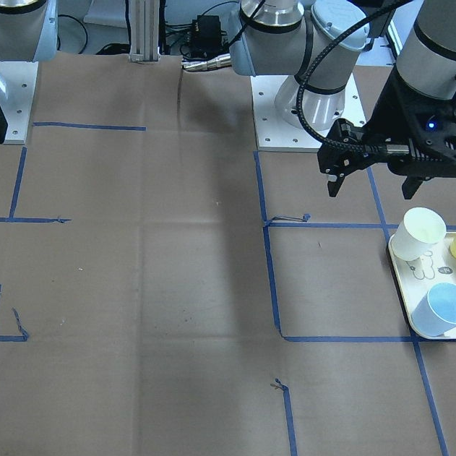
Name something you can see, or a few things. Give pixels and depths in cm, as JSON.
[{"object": "white plastic cup", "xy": [419, 229], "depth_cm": 94.3}, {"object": "aluminium frame post", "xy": [144, 14], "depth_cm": 109.0}]
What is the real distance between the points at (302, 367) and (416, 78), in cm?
51.8
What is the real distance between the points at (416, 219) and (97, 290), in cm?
60.0
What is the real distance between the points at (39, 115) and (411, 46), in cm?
83.9
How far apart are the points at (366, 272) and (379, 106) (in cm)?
49.2
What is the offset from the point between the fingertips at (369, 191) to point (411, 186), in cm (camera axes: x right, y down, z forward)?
4.4, -0.4, -1.5
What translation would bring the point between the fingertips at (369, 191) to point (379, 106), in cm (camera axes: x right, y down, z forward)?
-3.1, -6.9, -10.9
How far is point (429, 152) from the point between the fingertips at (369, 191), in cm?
18.0
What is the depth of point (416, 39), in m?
0.434
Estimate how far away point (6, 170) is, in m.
1.022
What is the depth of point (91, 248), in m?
0.940
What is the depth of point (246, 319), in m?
0.874
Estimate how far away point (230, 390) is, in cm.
82.0
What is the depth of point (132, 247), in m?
0.943
